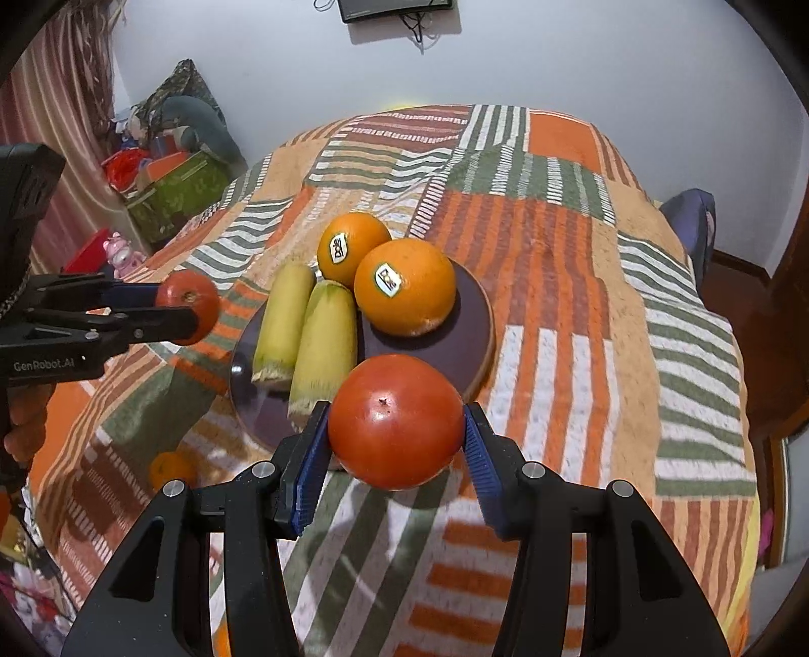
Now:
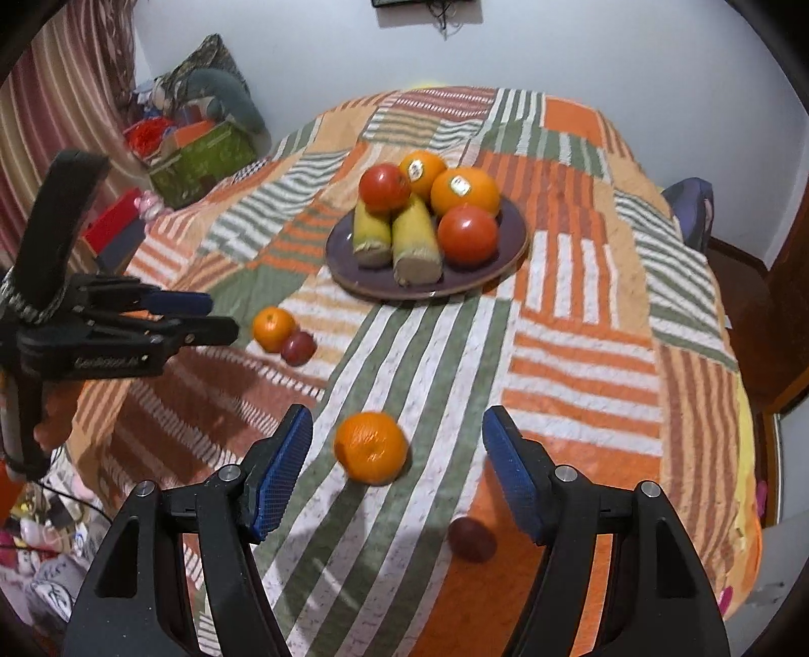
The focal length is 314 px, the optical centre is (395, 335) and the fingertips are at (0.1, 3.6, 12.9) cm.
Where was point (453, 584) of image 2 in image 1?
out of view
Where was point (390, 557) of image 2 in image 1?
out of view
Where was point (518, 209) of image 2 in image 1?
[484, 291]
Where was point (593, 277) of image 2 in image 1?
[583, 410]
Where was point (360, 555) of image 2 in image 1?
out of view
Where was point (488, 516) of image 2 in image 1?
out of view
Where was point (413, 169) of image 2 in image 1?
[335, 247]
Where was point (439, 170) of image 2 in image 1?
[371, 244]
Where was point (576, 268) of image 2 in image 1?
[560, 395]
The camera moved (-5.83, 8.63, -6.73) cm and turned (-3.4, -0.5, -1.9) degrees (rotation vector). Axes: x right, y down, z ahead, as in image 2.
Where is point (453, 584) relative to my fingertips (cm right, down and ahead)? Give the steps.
In image 1: out of view, so can't triangulate
Depth by eye ~ 11.4 cm
Right of the camera ~ 2.8 cm
Down from the camera ~ 12.1 cm
Offset = (right, down, depth) - fingertips = (2.8, 12.1, 11.4) - (0.1, 3.6, 12.9) = (2.7, 8.5, -1.5) cm
Between the fingers? no
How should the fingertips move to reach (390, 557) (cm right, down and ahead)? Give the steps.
In image 1: out of view, so can't triangulate
Depth by eye ~ 12.5 cm
Right of the camera ~ -0.2 cm
Down from the camera ~ 10.9 cm
Offset = (right, down, depth) - fingertips = (-0.2, 10.9, 12.5) - (0.1, 3.6, 12.9) = (-0.3, 7.3, -0.4) cm
Between the fingers? no
